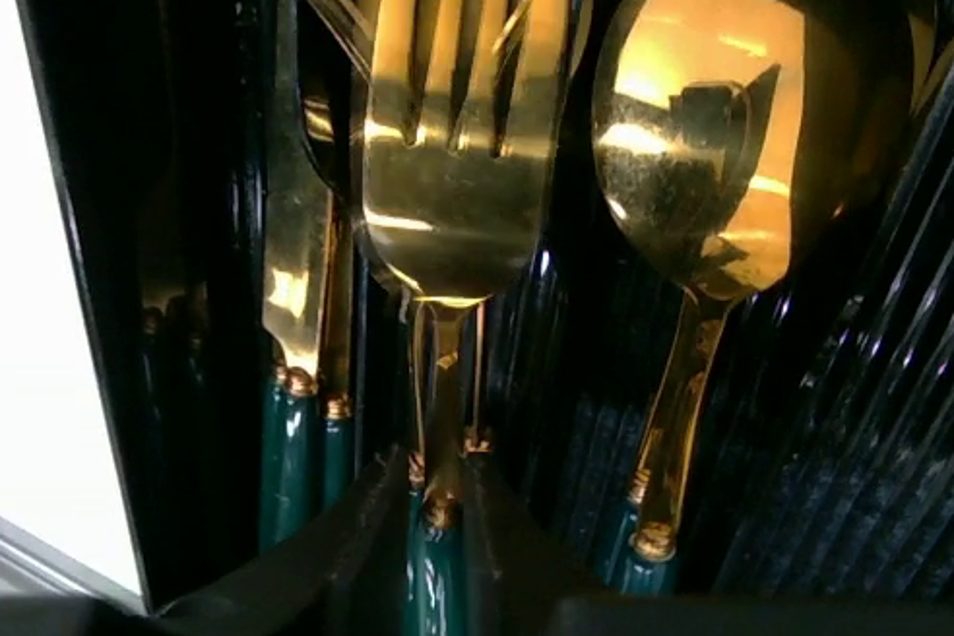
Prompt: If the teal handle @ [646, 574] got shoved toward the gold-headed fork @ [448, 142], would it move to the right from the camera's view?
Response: no

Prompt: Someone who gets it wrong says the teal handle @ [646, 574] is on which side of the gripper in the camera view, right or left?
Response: left

